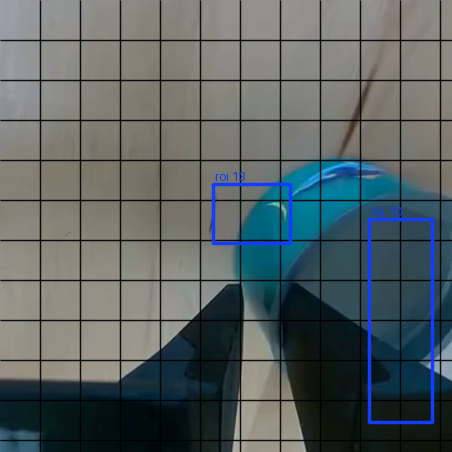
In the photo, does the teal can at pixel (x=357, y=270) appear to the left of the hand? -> No.
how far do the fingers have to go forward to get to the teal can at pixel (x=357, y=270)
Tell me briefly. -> 0.9 inches from the fingertips.
